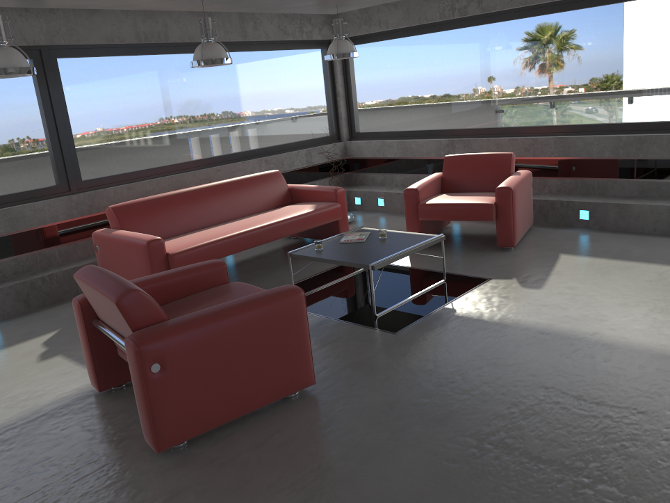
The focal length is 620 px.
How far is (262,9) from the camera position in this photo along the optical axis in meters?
6.50

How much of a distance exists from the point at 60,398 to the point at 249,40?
5376 mm

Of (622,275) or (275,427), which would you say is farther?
(622,275)

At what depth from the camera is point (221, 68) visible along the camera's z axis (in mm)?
7812

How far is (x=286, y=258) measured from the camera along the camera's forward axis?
22.5ft

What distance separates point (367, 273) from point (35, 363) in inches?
117

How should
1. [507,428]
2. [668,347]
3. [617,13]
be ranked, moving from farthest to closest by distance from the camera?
[617,13]
[668,347]
[507,428]

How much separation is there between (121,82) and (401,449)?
5.46 meters

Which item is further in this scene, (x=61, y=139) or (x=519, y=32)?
(x=519, y=32)

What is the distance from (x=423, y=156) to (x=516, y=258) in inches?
115

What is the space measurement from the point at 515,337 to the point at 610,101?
392 centimetres

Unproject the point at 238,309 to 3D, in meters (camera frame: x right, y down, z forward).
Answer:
(-0.53, 0.32, 3.38)

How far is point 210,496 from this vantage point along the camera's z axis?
9.45ft

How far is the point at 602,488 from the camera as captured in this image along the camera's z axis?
264 centimetres

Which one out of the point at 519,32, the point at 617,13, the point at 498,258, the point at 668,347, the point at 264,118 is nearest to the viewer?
the point at 668,347

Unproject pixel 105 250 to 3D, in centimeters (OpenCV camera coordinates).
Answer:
(-217, -1, 586)

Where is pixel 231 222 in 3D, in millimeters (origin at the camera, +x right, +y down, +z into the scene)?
(-1100, -311, 6586)

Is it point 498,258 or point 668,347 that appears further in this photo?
point 498,258

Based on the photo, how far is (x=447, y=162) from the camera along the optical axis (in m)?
7.15

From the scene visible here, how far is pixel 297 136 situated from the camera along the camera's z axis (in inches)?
349

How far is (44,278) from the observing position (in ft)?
19.7

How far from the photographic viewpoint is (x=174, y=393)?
10.5 feet

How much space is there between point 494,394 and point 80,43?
17.7ft
